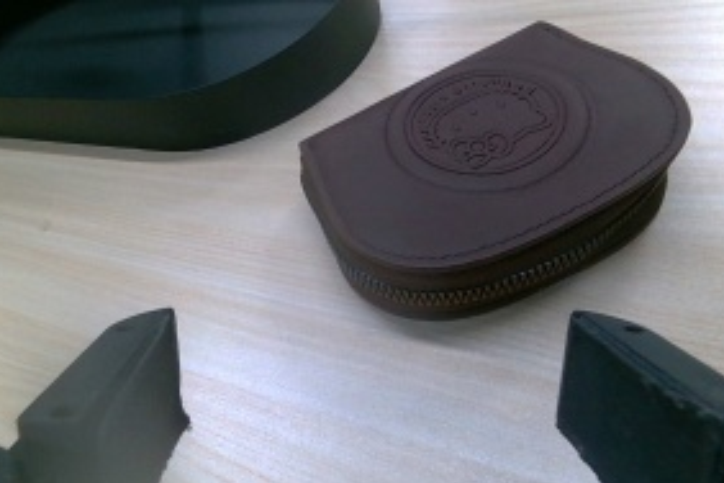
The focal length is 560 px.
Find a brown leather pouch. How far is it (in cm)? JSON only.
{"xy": [486, 181], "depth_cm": 15.5}
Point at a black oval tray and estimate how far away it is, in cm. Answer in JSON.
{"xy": [134, 73], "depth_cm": 30.4}
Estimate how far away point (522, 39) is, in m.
0.187
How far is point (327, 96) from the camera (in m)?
0.244
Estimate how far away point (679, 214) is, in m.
0.163
